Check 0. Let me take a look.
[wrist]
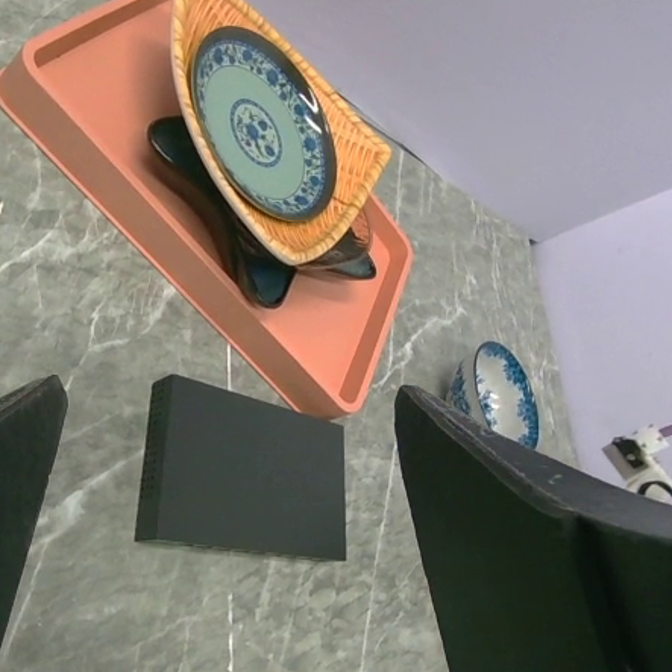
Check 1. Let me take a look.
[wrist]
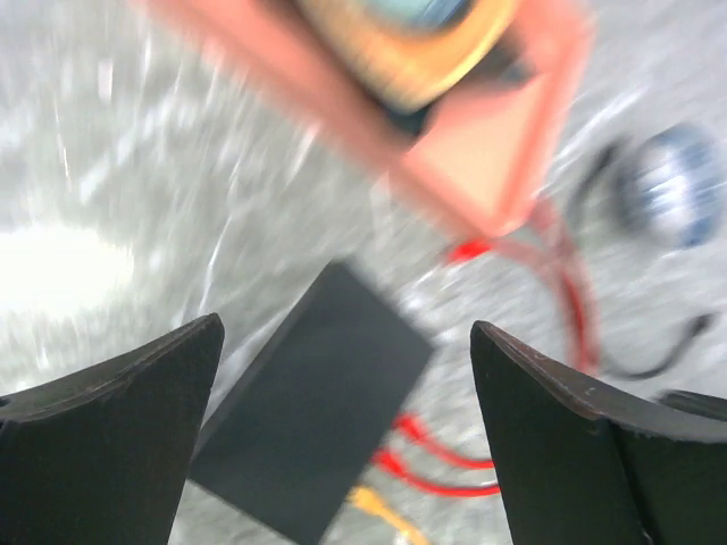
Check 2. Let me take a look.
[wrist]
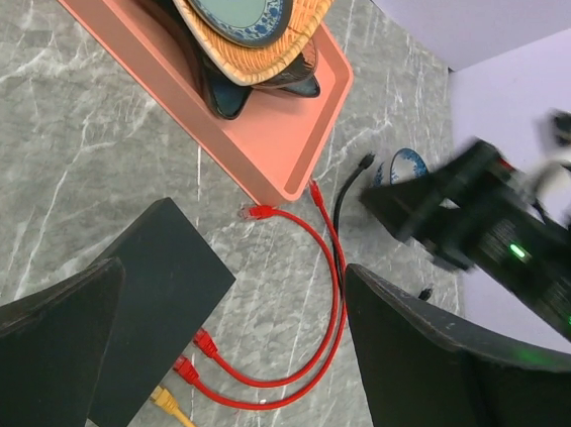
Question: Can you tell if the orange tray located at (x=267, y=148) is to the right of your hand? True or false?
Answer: true

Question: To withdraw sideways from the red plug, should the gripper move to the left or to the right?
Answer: right

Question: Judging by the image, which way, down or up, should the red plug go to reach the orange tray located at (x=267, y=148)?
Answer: up

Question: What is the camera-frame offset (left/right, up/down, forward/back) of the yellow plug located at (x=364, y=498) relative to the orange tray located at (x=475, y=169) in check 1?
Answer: left: 90 millimeters; down: 238 millimeters; back: 64 millimeters

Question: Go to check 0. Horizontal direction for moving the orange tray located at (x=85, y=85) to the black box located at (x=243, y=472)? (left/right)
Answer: right

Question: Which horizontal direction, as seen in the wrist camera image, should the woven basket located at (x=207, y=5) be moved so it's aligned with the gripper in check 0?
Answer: right

